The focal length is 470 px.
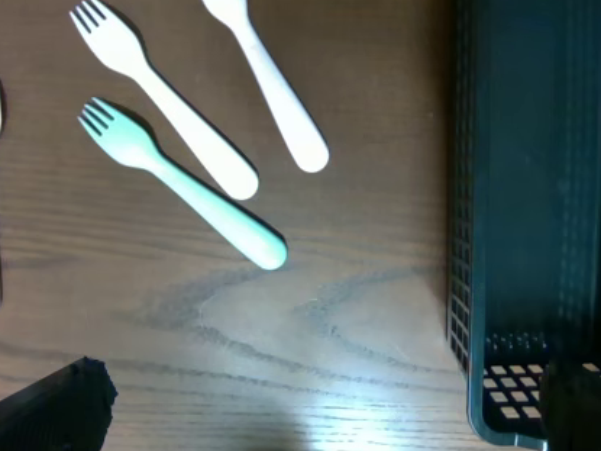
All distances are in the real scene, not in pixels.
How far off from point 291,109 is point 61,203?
16.0 cm

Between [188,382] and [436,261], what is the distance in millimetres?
184

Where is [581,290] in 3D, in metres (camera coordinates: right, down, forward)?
(0.189, 0.044, 0.307)

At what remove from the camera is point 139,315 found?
0.316 meters

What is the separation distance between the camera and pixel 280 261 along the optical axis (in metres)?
0.308

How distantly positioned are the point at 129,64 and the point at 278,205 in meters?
0.128

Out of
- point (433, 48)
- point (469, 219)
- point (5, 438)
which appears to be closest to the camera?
point (5, 438)

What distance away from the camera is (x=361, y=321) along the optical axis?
31.4cm

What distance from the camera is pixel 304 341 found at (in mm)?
316

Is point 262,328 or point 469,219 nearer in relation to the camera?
point 469,219

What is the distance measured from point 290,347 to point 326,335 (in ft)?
0.083

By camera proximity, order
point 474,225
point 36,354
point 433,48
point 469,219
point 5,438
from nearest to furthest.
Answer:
point 5,438 < point 474,225 < point 469,219 < point 433,48 < point 36,354

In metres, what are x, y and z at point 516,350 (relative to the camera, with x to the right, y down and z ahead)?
(0.146, 0.084, 0.312)

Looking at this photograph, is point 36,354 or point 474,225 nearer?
point 474,225

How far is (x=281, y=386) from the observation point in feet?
1.048

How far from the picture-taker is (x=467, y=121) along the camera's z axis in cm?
25.2

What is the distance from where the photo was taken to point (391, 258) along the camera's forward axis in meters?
0.310

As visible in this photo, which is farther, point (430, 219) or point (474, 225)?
point (430, 219)

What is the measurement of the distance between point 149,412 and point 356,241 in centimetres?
18.1

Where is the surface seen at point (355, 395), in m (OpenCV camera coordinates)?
(0.038, 0.115, 0.319)

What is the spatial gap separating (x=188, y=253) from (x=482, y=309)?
18.5 cm

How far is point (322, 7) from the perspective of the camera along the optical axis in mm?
294

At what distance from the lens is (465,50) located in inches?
9.91
